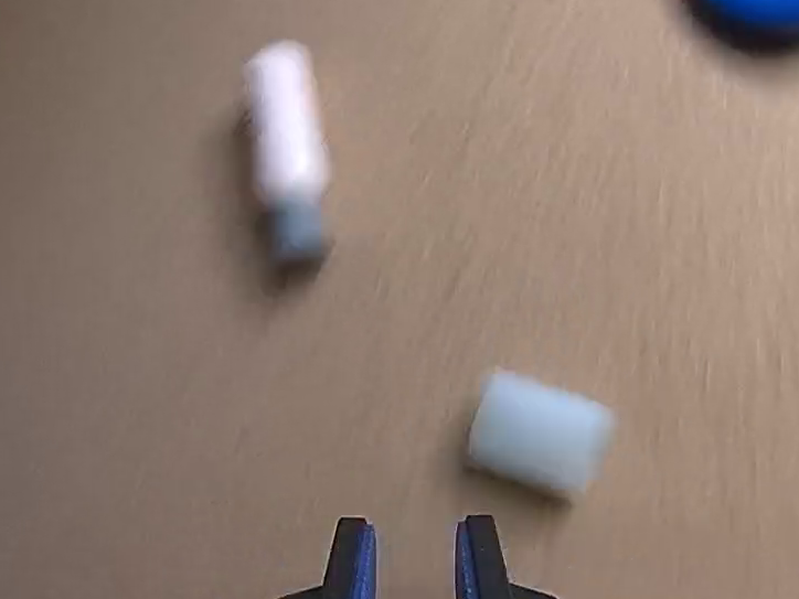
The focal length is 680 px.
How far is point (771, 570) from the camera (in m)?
0.13
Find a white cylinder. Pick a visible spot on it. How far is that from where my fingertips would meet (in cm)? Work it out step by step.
Where the fingertips would meet: at (419, 551), depth: about 12.9 cm
White cylinder: at (539, 432), depth: about 14.9 cm
Forward = object depth - fingertip depth = 14.9 - 12.9 = 2.0 cm
Right of the fingertips: about 2.7 cm
Down from the fingertips: about -2.1 cm
Distance = sqrt(forward^2 + right^2 + down^2) = sqrt(2.0^2 + 2.7^2 + (-2.1)^2) = 4.0 cm
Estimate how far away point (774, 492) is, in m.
0.13
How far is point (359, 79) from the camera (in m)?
0.20
